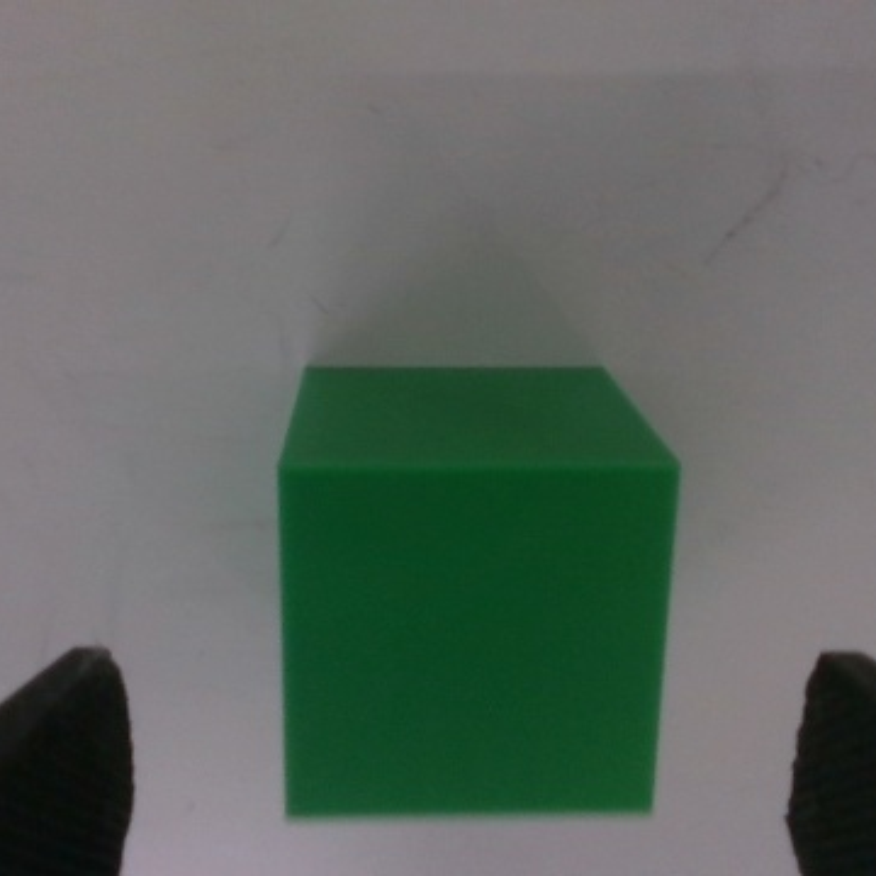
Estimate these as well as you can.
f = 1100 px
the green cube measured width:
4.9 cm
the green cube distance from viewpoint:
13.6 cm
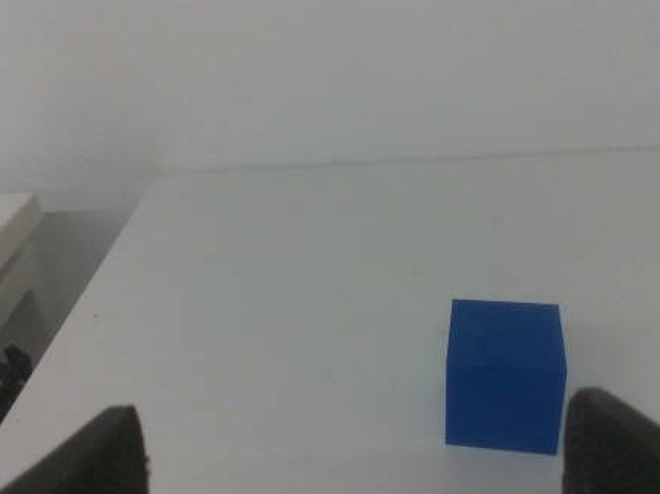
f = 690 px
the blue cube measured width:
5.0 cm
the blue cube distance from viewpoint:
30.3 cm
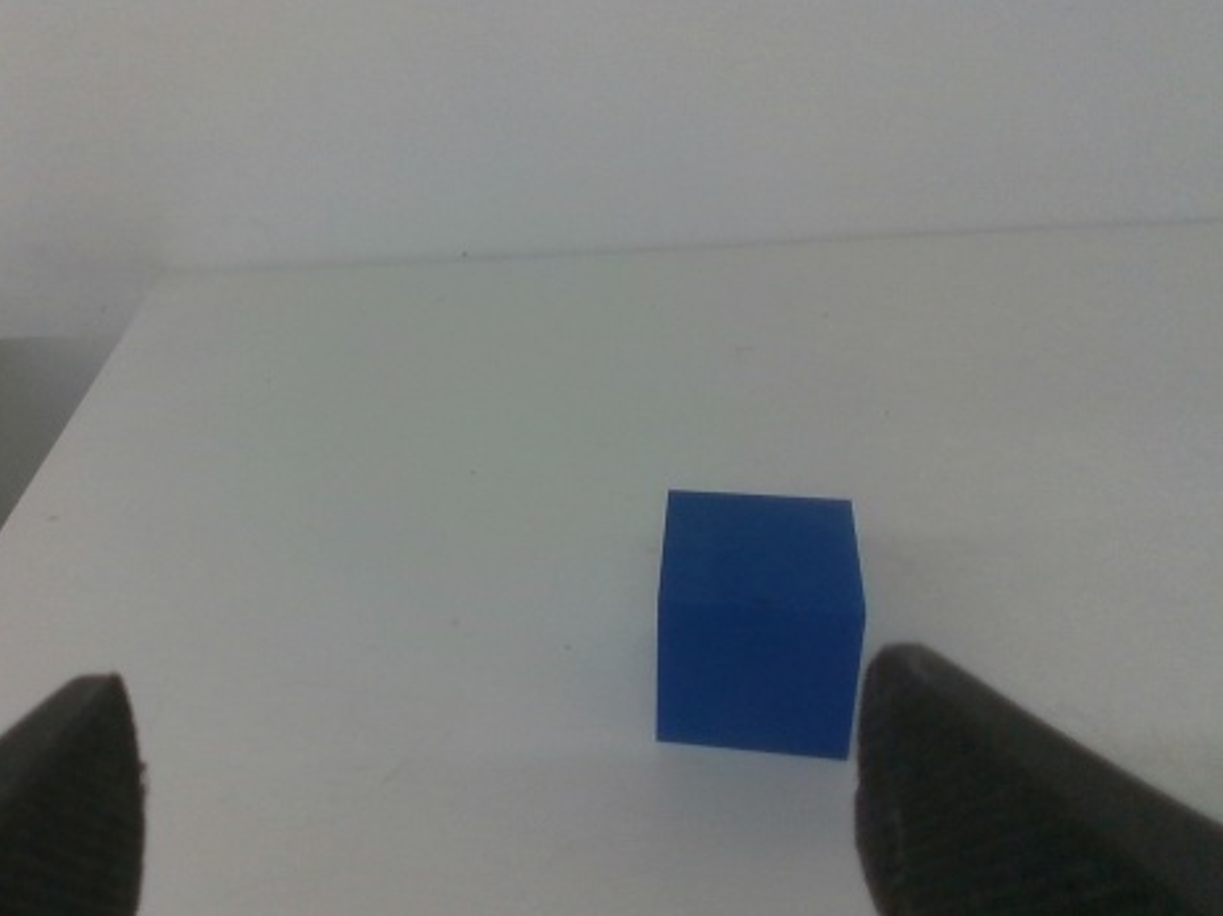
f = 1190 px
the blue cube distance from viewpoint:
30.2 cm
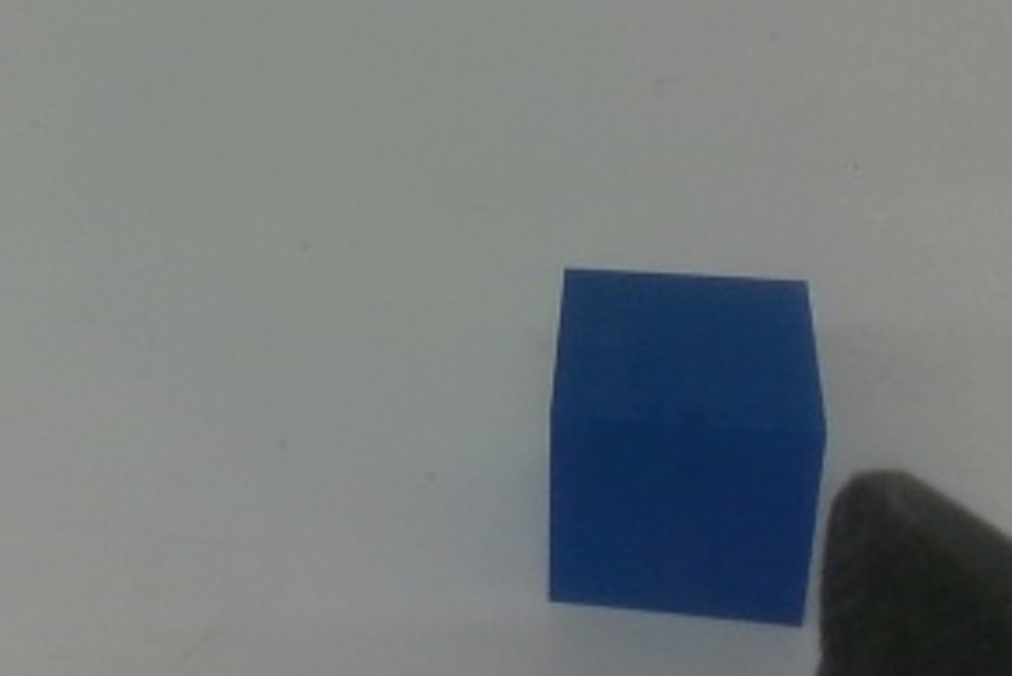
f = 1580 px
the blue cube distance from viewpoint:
30.3 cm
